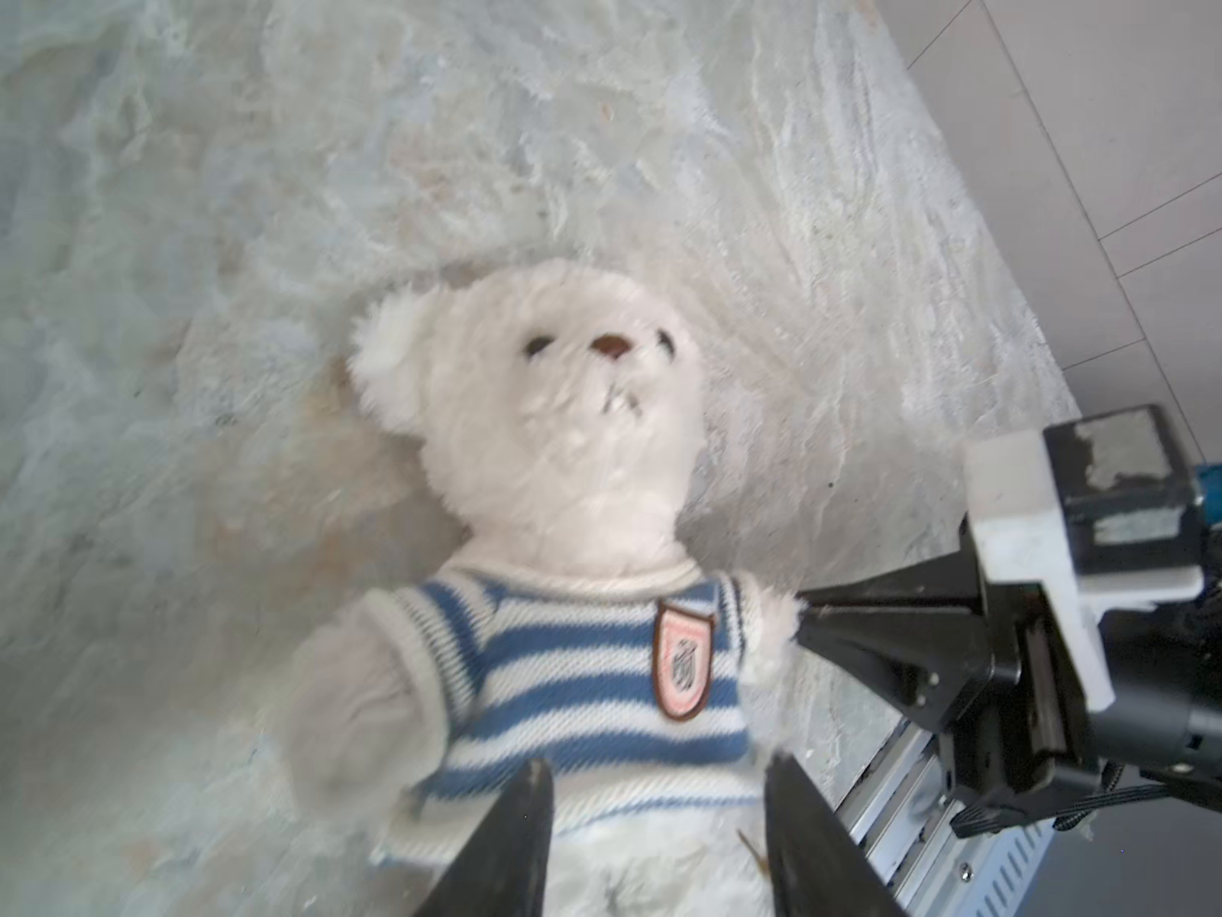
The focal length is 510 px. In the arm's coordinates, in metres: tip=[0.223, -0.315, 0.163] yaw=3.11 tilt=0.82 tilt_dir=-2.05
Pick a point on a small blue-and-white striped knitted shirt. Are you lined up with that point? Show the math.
Small blue-and-white striped knitted shirt: at (541, 666)
Going straight down, the gripper lands at: (554, 724)
Offset right in the picture ≈ -0.004 m
Offset up in the picture ≈ 0.015 m
Picture right, in the arm's axes = (cos(yaw), sin(yaw)) = (cos(3.11), sin(3.11)) = (-1.000, 0.032)
Picture up, in the arm's axes = (-sin(yaw), cos(yaw)) = (-0.032, -1.000)
Move = offset right * picture right + offset up * picture up = -0.004 * (-1.000, 0.032) + 0.015 * (-0.032, -1.000) = (0.004, -0.015) m
Goal = tip + move = (0.223, -0.315) + (0.004, -0.015) = (0.227, -0.330) m
Length of the move = sqrt(0.004^2 + (-0.015)^2) = 0.016 m
Lined up (within 0.02 m)? 0.016 < 0.02, so yes
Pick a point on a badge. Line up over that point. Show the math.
Badge: at (684, 632)
Going straight down, the gripper lands at: (554, 724)
Offset right in the picture ≈ 0.048 m
Offset up in the picture ≈ 0.025 m
Picture right, in the arm's axes = (cos(yaw), sin(yaw)) = (cos(3.11), sin(3.11)) = (-1.000, 0.032)
Picture up, in the arm's axes = (-sin(yaw), cos(yaw)) = (-0.032, -1.000)
Move = offset right * picture right + offset up * picture up = 0.048 * (-1.000, 0.032) + 0.025 * (-0.032, -1.000) = (-0.049, -0.023) m
Goal = tip + move = (0.223, -0.315) + (-0.049, -0.023) = (0.174, -0.338) m
Length of the move = sqrt((-0.049)^2 + (-0.023)^2) = 0.054 m
Already lined up (within 0.02 m)? 0.054 >= 0.02, so no
